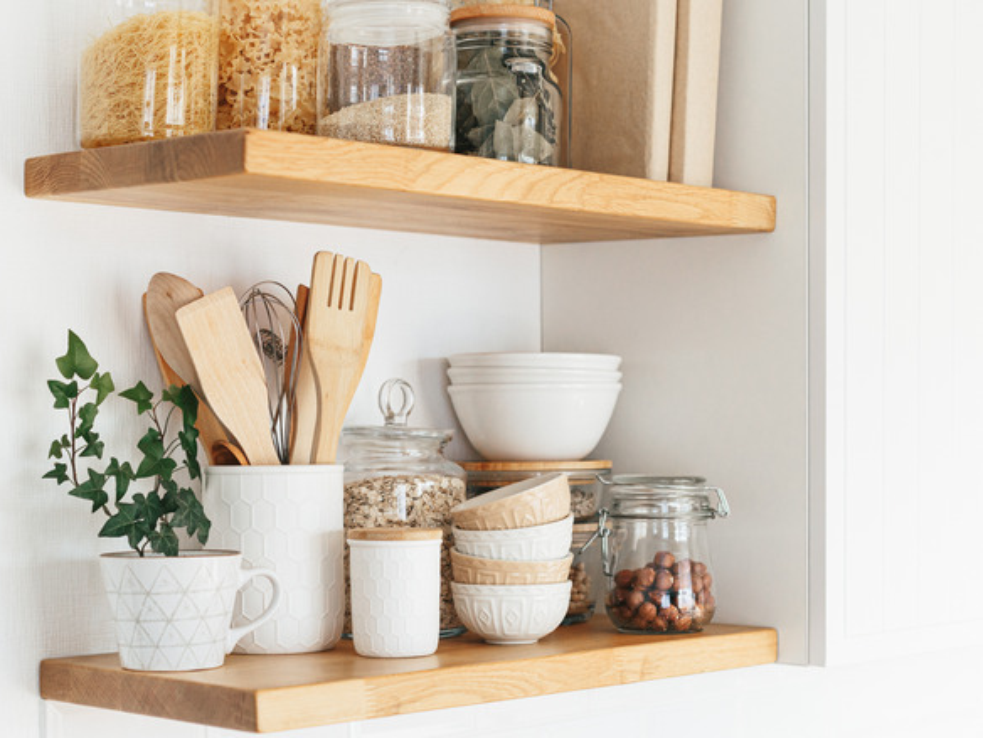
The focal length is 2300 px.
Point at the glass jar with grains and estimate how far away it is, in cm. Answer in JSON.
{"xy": [403, 481], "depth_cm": 198.7}
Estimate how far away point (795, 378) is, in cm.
209.8
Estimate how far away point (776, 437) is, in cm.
211.2
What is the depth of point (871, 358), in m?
2.121
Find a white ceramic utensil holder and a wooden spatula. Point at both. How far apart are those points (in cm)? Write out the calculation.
White ceramic utensil holder: pixel (286, 548), depth ≈ 189.4 cm
Wooden spatula: pixel (335, 341), depth ≈ 195.5 cm
Offset in the image plane ≈ 17.6 cm
Depth offset = 195.5 − 189.4 = 6.1 cm
Total distance = √(offset in the image plane² + depth offset²) = √(17.6² + 6.1²) = 18.6 cm
